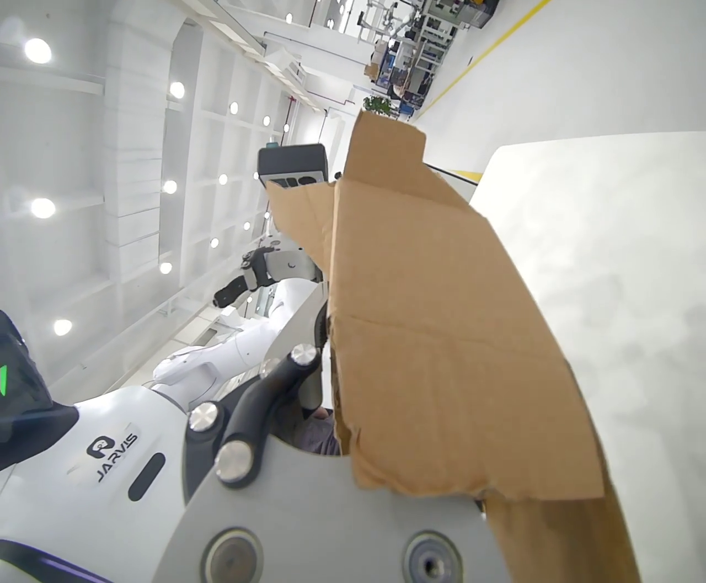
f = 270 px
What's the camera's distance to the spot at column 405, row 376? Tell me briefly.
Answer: 0.07 m or so.
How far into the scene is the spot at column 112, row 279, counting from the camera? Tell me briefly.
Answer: Approximately 4.13 m.
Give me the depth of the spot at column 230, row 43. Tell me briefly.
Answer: The depth is 4.54 m.
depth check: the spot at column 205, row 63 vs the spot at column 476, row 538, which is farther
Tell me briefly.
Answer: The spot at column 205, row 63, it's more distant.
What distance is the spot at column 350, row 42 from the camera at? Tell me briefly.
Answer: Close to 5.13 m.
